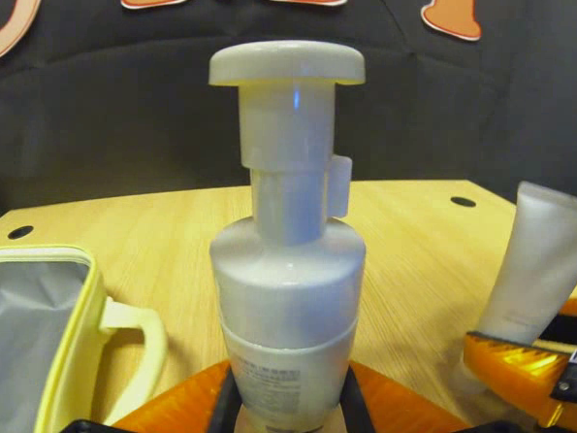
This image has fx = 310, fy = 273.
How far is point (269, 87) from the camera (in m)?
0.07
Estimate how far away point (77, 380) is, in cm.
14.6
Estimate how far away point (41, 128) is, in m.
0.40
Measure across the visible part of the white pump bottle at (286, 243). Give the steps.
True size ≈ 4.6 cm
Edge pixels: (211, 243), (364, 243)
Apparent size = 364 - 211 = 153 px
